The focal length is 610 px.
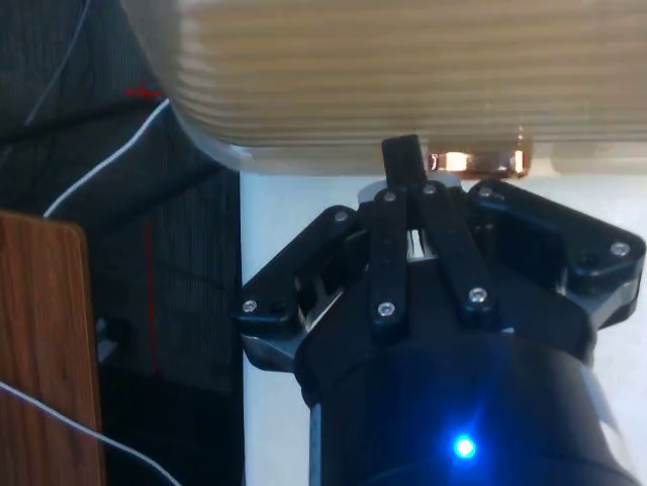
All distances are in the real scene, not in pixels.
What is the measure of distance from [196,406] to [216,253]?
48.9 cm

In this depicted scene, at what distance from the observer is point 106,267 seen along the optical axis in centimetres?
164.0

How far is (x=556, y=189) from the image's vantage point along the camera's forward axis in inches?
18.03

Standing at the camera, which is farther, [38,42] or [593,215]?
[38,42]

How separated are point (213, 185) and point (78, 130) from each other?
1.115 ft

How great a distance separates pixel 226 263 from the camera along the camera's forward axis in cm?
153.1

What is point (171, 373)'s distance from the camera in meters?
1.725

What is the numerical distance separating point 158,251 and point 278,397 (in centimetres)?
105.4

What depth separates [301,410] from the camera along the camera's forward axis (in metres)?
0.602

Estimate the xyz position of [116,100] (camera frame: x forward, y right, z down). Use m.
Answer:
(1.426, -0.480, -0.352)

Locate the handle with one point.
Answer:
[474,161]

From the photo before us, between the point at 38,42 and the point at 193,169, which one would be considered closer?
the point at 193,169

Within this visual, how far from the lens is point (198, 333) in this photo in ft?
5.401

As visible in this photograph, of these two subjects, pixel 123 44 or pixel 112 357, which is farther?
pixel 112 357

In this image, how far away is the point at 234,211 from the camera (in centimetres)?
146.4

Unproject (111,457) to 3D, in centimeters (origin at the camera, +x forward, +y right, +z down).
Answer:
(84.3, -29.0, 27.6)

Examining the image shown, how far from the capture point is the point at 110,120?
1.418 meters

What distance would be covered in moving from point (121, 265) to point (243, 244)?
3.837ft
